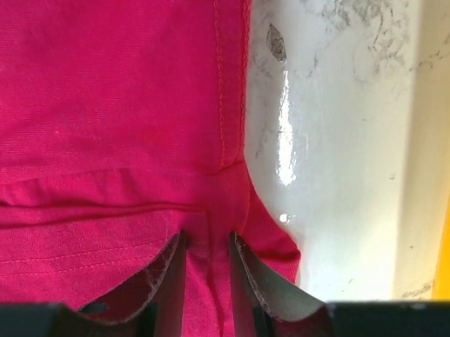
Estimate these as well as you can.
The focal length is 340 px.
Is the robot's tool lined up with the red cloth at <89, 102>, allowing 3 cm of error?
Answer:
No.
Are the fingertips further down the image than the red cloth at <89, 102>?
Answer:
Yes.
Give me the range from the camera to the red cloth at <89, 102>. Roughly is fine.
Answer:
About 12 cm.
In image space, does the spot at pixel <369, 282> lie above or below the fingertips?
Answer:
Below.
